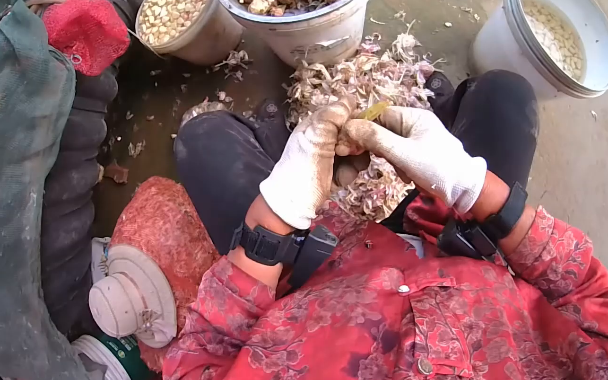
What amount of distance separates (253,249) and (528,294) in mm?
285

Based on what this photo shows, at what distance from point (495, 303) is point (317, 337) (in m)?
0.151

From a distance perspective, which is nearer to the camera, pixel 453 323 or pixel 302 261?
pixel 453 323

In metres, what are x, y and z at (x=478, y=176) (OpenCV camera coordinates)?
(0.154, -0.015, 0.226)

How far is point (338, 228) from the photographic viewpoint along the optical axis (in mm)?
410

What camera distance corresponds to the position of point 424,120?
24.5 centimetres

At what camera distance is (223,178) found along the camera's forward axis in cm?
37.4

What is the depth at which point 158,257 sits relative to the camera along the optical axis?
677mm

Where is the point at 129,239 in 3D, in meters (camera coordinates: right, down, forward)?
(-0.480, 0.125, 0.682)

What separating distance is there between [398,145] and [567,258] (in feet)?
0.683

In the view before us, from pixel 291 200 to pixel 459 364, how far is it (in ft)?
0.647

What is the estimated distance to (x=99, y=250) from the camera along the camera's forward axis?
3.009ft

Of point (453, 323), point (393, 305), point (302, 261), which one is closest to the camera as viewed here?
point (453, 323)

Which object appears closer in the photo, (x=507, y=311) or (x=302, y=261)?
(x=507, y=311)

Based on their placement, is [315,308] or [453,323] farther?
[315,308]

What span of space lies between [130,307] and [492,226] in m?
0.746

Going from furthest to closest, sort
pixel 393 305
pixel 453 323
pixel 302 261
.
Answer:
1. pixel 302 261
2. pixel 393 305
3. pixel 453 323

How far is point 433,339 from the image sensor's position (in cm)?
16.5

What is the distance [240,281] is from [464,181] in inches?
9.24

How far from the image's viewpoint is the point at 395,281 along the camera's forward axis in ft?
0.811

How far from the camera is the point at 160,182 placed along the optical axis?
2.652ft

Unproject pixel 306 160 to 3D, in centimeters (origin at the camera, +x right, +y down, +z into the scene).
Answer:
(0.2, -2.6, 26.1)

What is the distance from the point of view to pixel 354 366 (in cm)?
17.1
